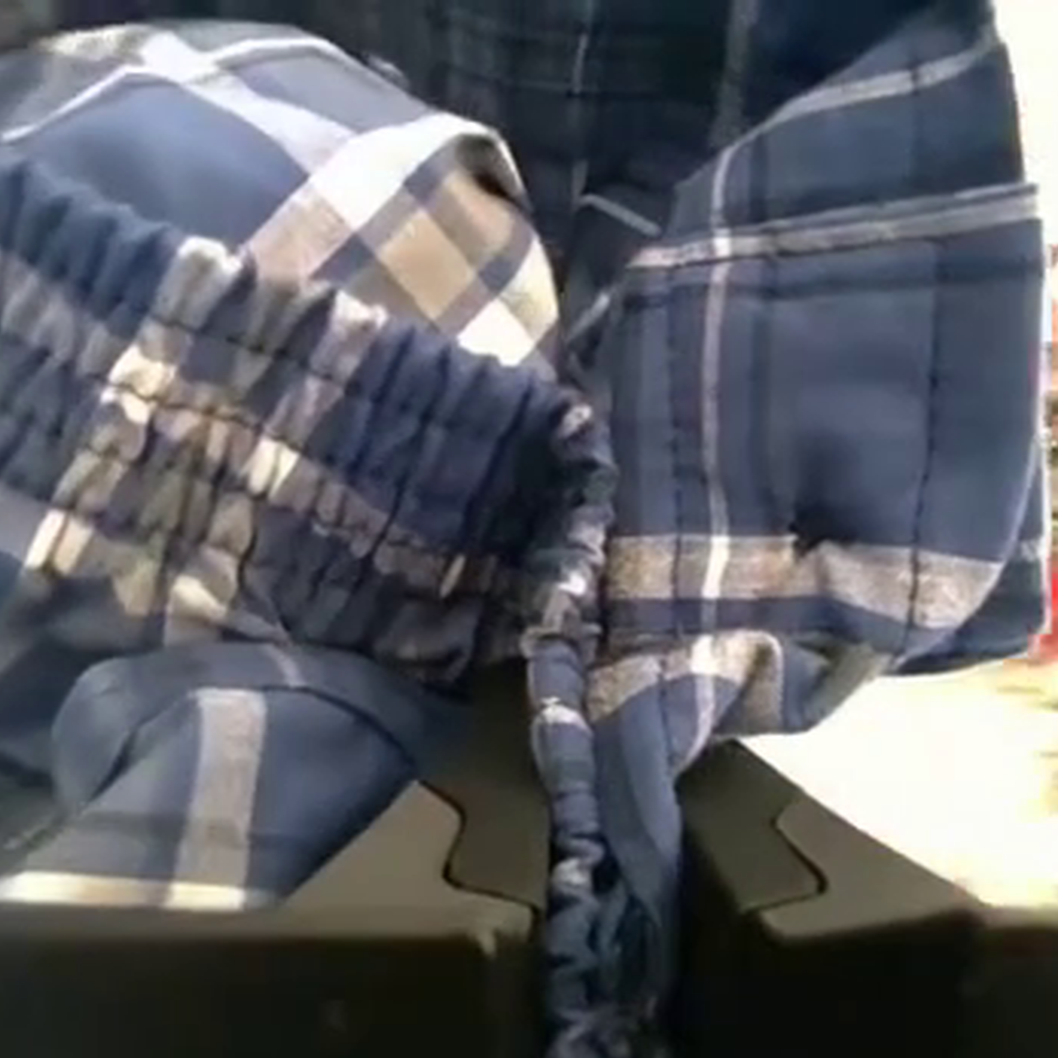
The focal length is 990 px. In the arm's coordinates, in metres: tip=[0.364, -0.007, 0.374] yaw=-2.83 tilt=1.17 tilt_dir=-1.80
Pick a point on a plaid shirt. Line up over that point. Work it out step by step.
Plaid shirt: pixel (565, 718)
Where the gripper would land: (560, 719)
Error right in the picture: about -0.024 m
Error up in the picture: about -0.011 m
Picture right, in the arm's axes = (cos(yaw), sin(yaw)) = (cos(-2.83), sin(-2.83)) = (-0.952, -0.307)
Picture up, in the arm's axes = (-sin(yaw), cos(yaw)) = (0.307, -0.952)
Move = error right * picture right + error up * picture up = -0.024 * (-0.952, -0.307) + (-0.011) * (0.307, -0.952) = (0.019, 0.018) m
Goal = tip + move = (0.364, -0.007) + (0.019, 0.018) = (0.383, 0.011) m
Distance to move = sqrt(0.019^2 + 0.018^2) = 0.026 m
Lined up to begin with (within 0.02 m)? 0.026 >= 0.02, so no
